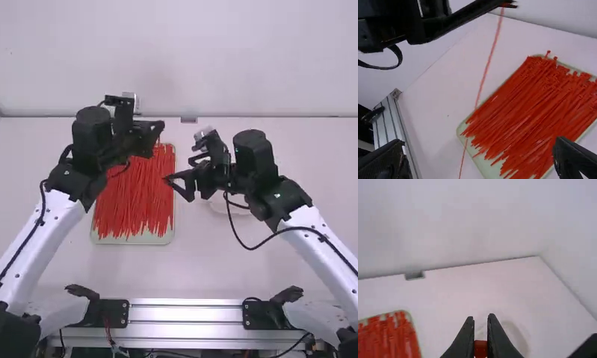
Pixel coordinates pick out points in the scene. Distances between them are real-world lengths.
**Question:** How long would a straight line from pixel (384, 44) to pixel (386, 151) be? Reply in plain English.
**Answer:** Going straight from pixel (384, 44) to pixel (386, 151) covers 6.0 centimeters.

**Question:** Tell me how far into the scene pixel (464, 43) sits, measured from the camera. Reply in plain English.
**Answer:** From where the picture was taken, pixel (464, 43) is about 78.9 centimeters away.

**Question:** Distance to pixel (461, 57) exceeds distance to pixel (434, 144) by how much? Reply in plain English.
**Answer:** The additional distance from the camera to pixel (461, 57), beyond pixel (434, 144), is 22.0 centimeters.

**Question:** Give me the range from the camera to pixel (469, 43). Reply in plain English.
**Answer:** The photo places pixel (469, 43) at a depth of 76.8 centimeters.

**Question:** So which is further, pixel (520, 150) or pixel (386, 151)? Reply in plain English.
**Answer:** In this photo, of pixel (520, 150) and pixel (386, 151), the more distant one is pixel (520, 150).

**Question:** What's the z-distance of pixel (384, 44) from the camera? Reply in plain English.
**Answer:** The depth of pixel (384, 44) is 9.3 centimeters.

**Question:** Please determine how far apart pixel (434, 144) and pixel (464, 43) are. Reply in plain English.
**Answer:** Going straight from pixel (434, 144) to pixel (464, 43) covers 49.7 centimeters.

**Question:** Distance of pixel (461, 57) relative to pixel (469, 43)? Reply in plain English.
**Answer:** Straight-line distance, pixel (469, 43) to pixel (461, 57): 8.9 centimeters.

